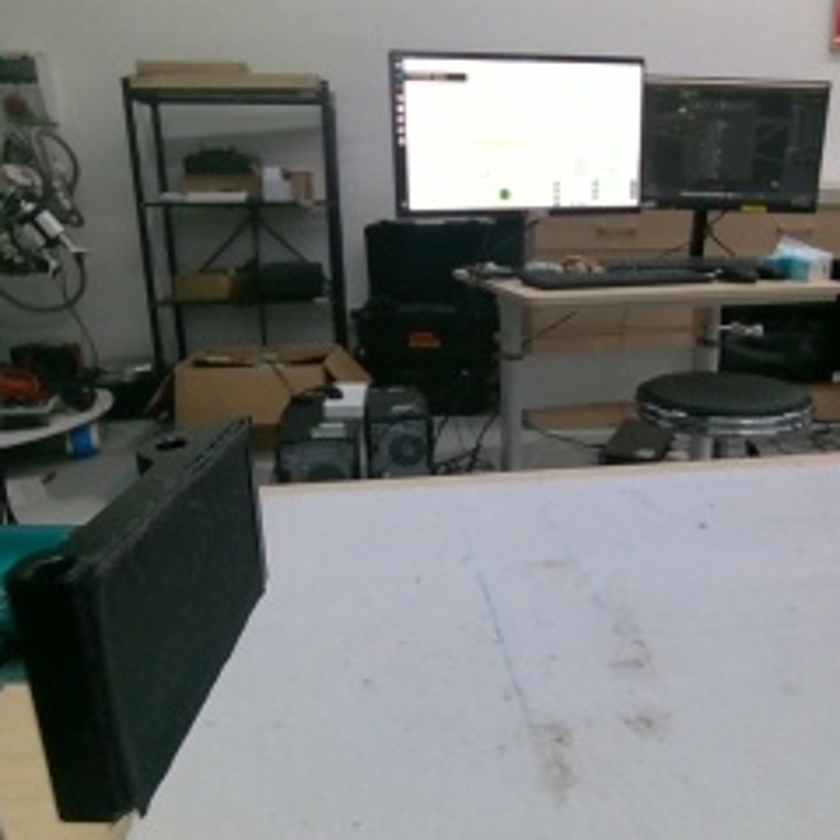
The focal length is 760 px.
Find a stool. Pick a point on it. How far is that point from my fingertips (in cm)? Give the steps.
Where the fingertips would meet: at (559, 463), depth ~ 11.2 cm
Stool: at (719, 407), depth ~ 129.1 cm
Ahead = object depth - fingertip depth = 129.1 - 11.2 = 117.9 cm
Right of the fingertips ~ 38.5 cm
Down from the fingertips ~ -2.4 cm
Straight-line distance = sqrt(ahead**2 + right**2 + down**2) = sqrt(117.9**2 + 38.5**2 + (-2.4)**2) = 124.1 cm
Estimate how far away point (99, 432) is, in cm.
279.6
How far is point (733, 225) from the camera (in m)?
2.697
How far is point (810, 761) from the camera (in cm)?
26.1
